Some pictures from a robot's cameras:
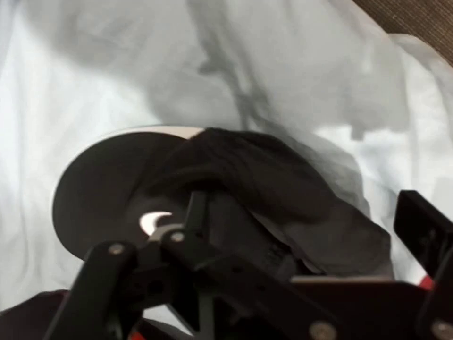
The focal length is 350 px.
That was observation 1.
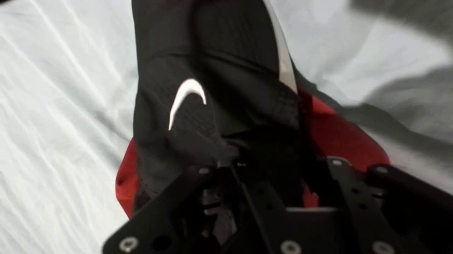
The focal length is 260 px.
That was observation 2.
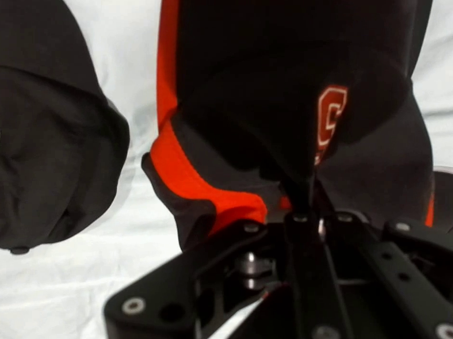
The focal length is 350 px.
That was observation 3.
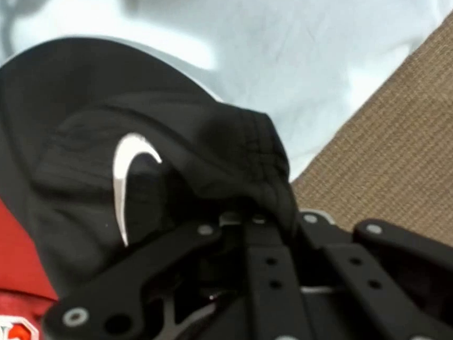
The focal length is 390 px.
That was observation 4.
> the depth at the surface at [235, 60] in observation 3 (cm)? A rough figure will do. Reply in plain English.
Judging by eye, the surface at [235, 60] in observation 3 is 17 cm from the camera.
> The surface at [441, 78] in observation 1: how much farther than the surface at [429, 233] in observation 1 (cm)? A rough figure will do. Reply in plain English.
The surface at [441, 78] in observation 1 is farther from the camera than the surface at [429, 233] in observation 1 by 11 cm.
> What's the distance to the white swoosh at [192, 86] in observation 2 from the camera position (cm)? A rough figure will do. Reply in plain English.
The camera is separated from the white swoosh at [192, 86] in observation 2 by 15 cm.
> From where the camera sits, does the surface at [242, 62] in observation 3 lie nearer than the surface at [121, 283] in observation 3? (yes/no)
Yes.
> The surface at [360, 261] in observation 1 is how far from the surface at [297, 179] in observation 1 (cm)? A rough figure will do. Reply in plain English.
In the real scene, the surface at [297, 179] in observation 1 and the surface at [360, 261] in observation 1 are separated by 6 cm, point to point.
